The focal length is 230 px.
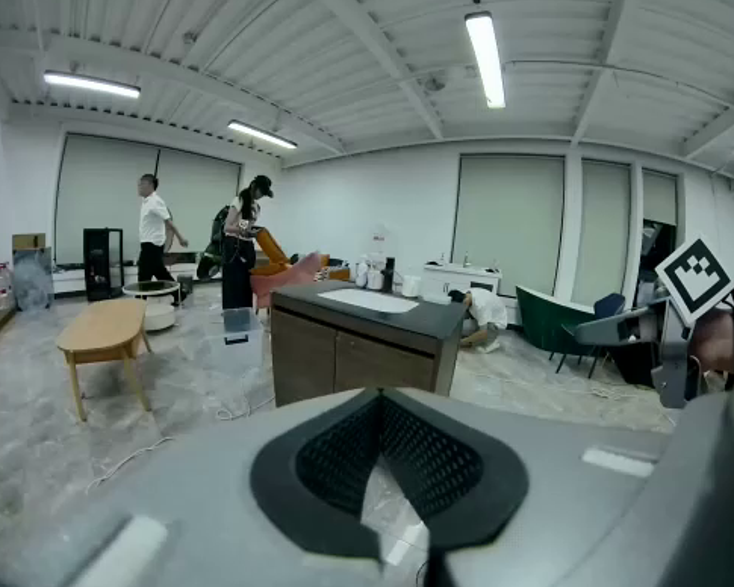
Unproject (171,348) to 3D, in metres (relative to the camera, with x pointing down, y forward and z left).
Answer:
(0.511, 1.675, 1.736)

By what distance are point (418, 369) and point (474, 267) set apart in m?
3.009

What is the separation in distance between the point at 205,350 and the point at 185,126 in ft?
13.013

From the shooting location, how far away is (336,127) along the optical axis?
10.663ft

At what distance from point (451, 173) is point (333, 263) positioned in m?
2.678

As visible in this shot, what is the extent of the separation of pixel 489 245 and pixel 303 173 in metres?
4.124

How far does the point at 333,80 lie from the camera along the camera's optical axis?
79.52 inches

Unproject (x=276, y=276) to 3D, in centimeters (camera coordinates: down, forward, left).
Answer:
(-16.7, 218.8, 90.4)

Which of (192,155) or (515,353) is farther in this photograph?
(192,155)

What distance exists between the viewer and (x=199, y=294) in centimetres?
342.2

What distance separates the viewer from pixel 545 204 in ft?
8.660

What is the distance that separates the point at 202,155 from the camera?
343.5 cm

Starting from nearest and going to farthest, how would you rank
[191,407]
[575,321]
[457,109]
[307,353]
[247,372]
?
[307,353] < [191,407] < [247,372] < [575,321] < [457,109]

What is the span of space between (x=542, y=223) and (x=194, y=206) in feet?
19.902

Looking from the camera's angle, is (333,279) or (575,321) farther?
(333,279)

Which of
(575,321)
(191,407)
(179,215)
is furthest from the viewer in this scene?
(179,215)

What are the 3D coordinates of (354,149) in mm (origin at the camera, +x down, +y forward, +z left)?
(-2659, 3741, 243)

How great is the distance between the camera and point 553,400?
137.9 centimetres

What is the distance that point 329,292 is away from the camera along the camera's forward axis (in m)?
1.025

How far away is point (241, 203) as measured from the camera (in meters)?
1.978

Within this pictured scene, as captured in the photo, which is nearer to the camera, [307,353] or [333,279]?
[307,353]

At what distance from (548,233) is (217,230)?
4.253 metres

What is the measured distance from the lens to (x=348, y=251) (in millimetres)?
4267
